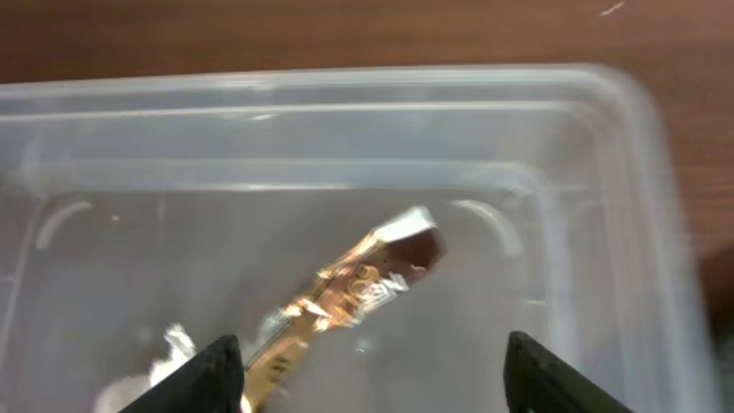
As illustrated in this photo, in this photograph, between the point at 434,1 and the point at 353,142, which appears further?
the point at 434,1

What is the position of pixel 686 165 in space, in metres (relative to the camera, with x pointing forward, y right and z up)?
(0.222, 0.169, 0.022)

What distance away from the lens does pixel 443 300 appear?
8.62 inches

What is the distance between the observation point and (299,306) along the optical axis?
196mm

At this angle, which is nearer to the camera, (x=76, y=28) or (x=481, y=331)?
(x=481, y=331)

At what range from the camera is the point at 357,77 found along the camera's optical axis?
152 millimetres

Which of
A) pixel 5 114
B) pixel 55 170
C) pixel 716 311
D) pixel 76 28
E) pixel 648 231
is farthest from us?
pixel 76 28

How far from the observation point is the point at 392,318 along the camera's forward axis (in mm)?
221

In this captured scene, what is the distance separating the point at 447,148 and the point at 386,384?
0.392ft

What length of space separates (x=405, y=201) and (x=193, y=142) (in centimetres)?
11.0

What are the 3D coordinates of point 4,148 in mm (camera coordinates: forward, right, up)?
(209, -174, 28)

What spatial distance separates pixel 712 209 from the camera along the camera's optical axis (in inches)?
8.47

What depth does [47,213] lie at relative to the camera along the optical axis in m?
0.260

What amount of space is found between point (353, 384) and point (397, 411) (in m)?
0.025

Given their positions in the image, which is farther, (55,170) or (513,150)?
(55,170)

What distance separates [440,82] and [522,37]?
0.139 m

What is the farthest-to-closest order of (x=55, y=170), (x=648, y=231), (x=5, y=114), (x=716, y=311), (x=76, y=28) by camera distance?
(x=76, y=28), (x=55, y=170), (x=716, y=311), (x=5, y=114), (x=648, y=231)

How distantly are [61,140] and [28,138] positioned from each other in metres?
0.014

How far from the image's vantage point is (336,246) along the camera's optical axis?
23.4 centimetres

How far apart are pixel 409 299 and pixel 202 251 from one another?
0.389 feet

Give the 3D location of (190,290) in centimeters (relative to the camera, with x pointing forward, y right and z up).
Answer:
(24.0, -9.7, -4.6)

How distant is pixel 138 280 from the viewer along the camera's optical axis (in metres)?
0.245

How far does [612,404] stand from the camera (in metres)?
0.062
